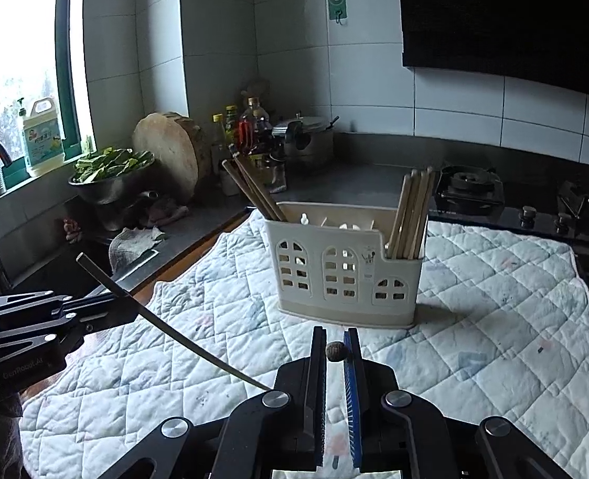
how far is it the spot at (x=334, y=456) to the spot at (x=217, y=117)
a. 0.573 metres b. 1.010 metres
b.
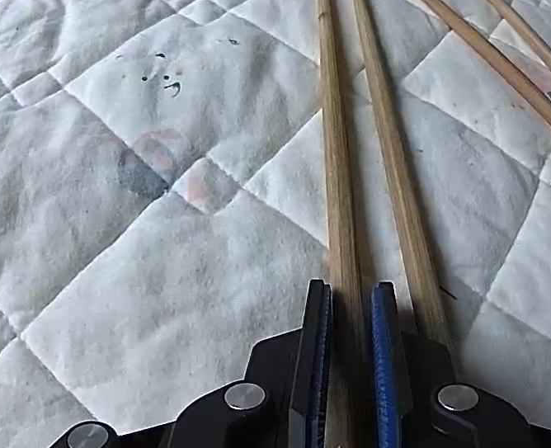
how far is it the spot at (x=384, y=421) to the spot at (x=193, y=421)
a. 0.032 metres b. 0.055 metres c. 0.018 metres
a.
